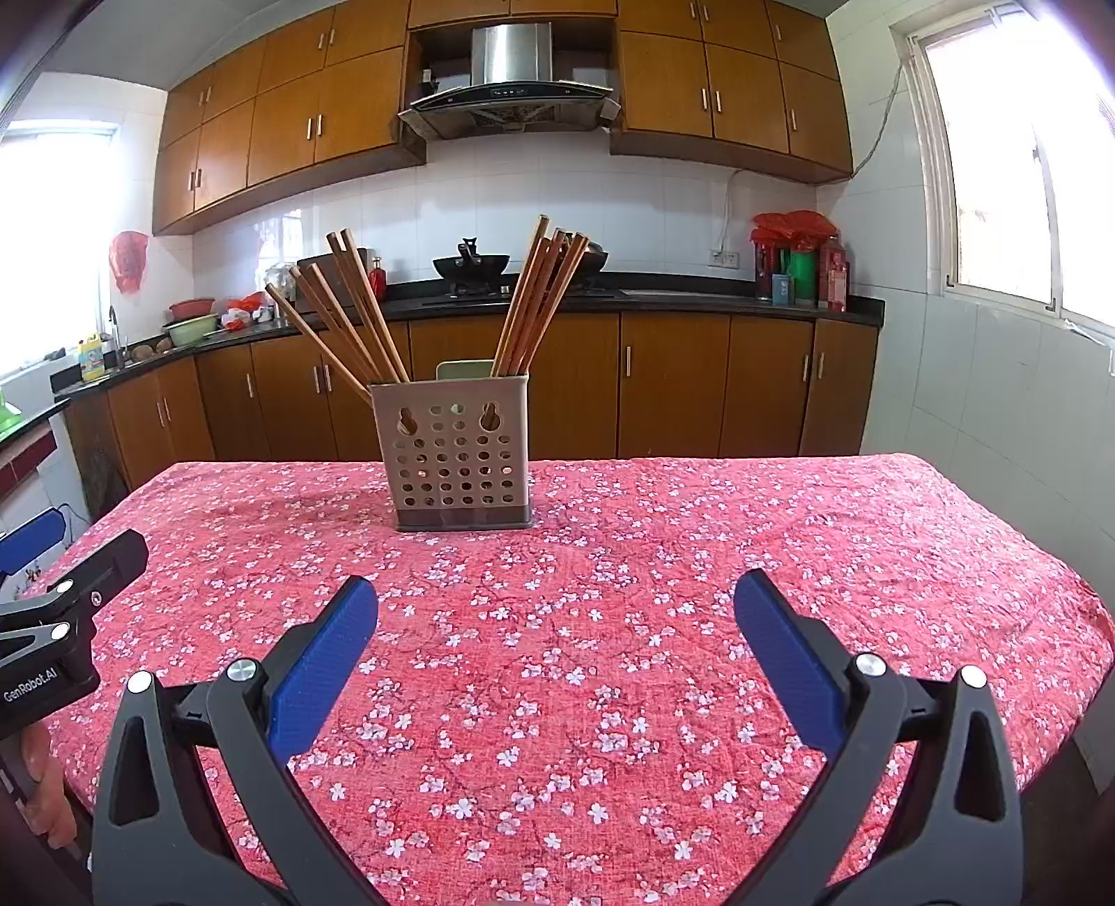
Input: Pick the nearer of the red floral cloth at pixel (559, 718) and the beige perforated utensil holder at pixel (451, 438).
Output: The red floral cloth is closer to the camera.
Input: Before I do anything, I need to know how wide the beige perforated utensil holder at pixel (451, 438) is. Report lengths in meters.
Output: Approximately 0.13 meters.
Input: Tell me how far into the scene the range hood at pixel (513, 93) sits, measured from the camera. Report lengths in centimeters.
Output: The depth is 122 centimeters.
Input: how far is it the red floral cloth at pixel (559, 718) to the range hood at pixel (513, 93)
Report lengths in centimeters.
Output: Close to 184 centimeters.
